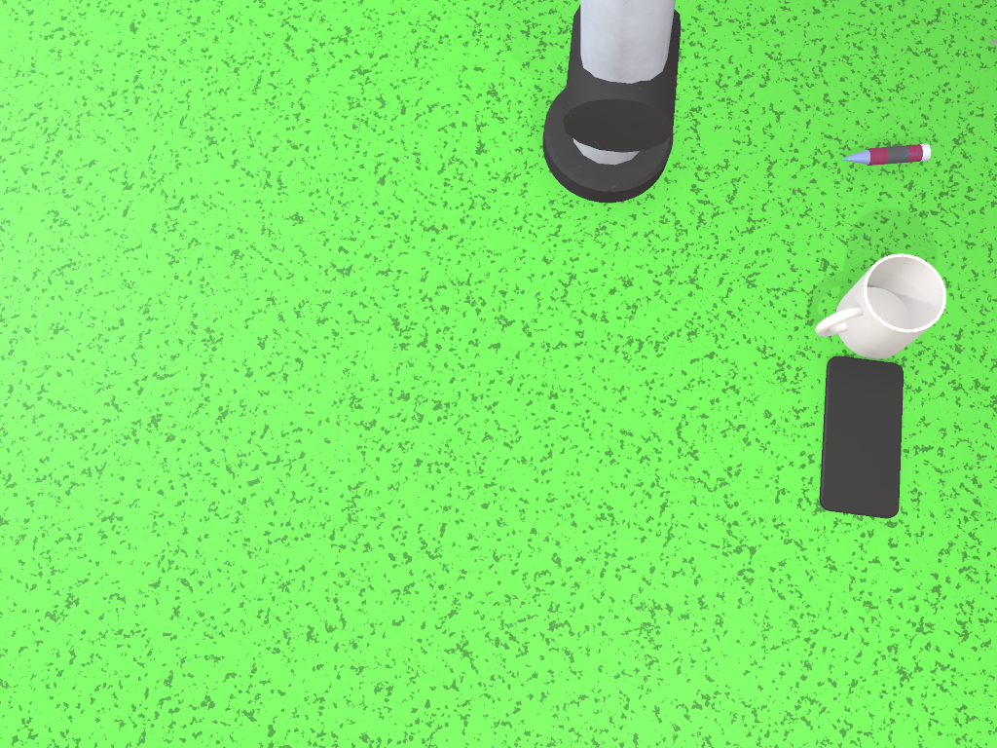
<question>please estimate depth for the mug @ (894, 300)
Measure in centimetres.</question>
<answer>114.3cm.</answer>
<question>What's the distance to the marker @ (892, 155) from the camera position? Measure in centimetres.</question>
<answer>117.1cm.</answer>
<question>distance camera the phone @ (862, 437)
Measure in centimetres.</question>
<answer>110.1cm.</answer>
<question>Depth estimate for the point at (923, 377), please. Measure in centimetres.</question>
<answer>112.6cm.</answer>
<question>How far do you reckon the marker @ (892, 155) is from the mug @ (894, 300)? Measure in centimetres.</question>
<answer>15.2cm.</answer>
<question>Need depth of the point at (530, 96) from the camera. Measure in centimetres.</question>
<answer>120.0cm.</answer>
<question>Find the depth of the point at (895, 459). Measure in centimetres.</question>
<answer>109.5cm.</answer>
